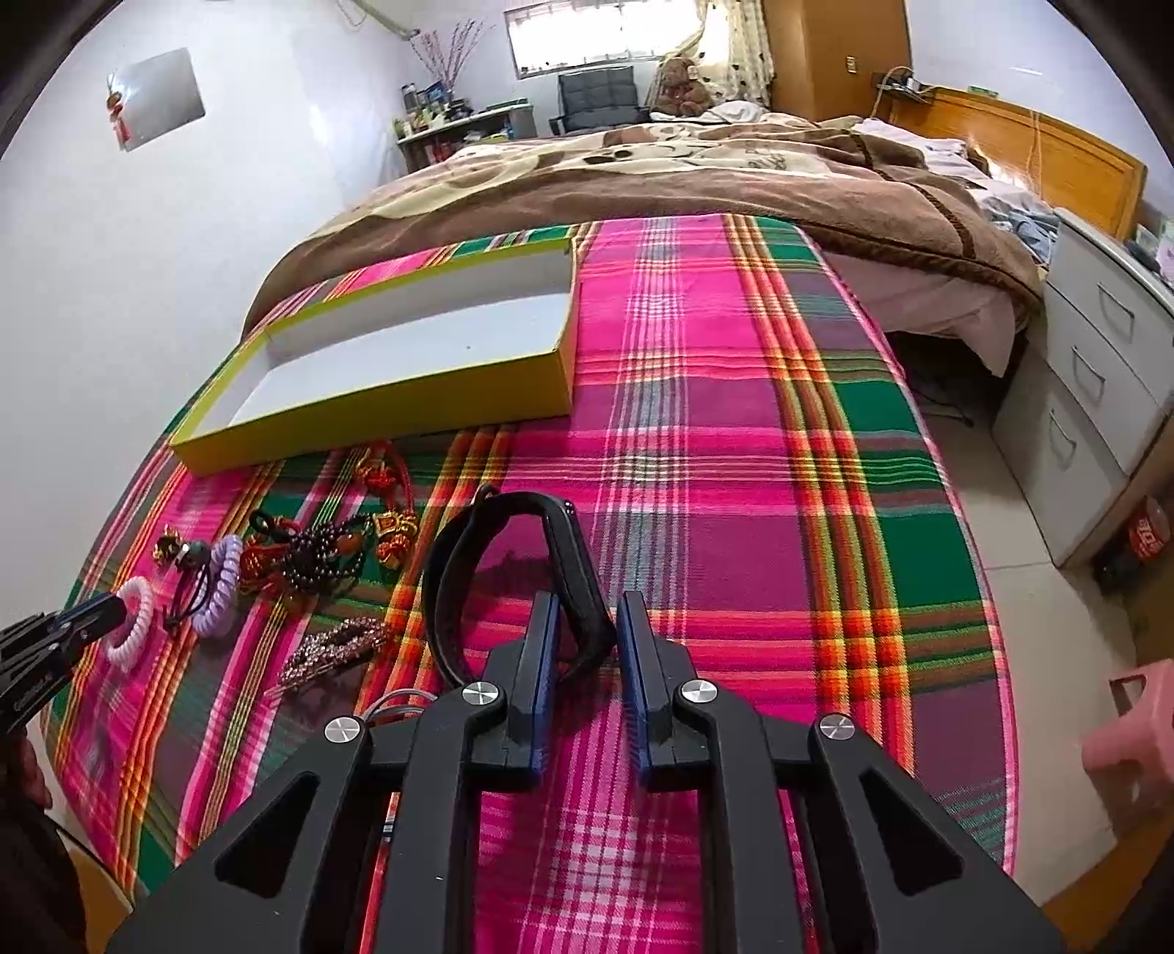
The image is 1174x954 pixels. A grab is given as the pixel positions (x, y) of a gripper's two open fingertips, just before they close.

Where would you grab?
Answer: [[308, 627], [330, 699]]

